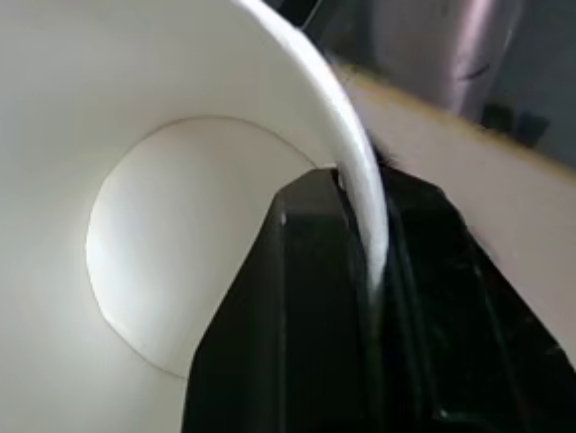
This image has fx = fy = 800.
Of pixel column 95, row 258 and pixel column 9, row 121, which lies nearer to the camera?
A. pixel column 9, row 121
B. pixel column 95, row 258
A.
How much farther from the viewer is pixel column 198, row 234 than pixel column 385, row 377?
A. 3.7 cm
B. 7.1 cm
B.
how far is pixel column 407, row 371 from pixel column 95, row 258 in real life
A. 13.6 cm
B. 9.1 cm
C. 6.0 cm
B.
From where this photo was taken, how far away is pixel column 407, row 371?
A. 9.7 cm
B. 14.5 cm
C. 6.5 cm
C.
